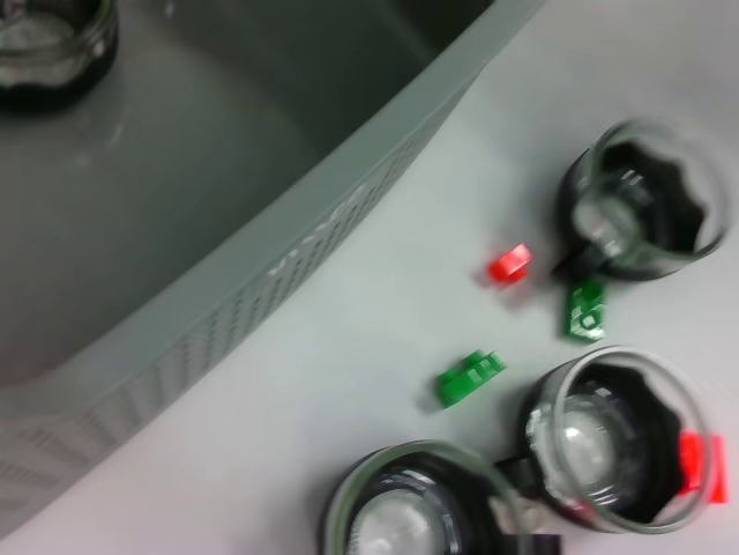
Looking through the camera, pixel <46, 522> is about 27 cm away.
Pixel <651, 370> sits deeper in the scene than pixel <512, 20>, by 12 cm.
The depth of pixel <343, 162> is 17 cm.
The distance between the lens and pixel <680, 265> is 33 cm.
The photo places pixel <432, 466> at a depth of 29 cm.
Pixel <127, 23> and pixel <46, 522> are 23 cm apart.
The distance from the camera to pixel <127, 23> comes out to 34 cm.
